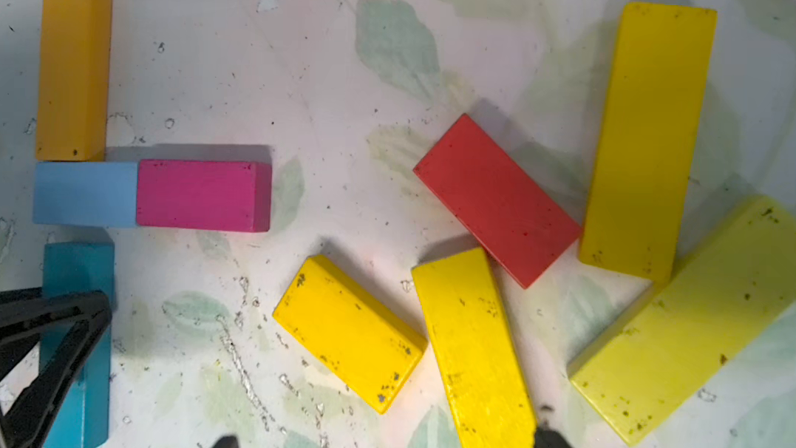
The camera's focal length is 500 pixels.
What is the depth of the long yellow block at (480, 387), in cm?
18.8
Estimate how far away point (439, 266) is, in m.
0.19
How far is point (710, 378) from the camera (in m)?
0.18
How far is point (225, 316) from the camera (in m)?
0.23
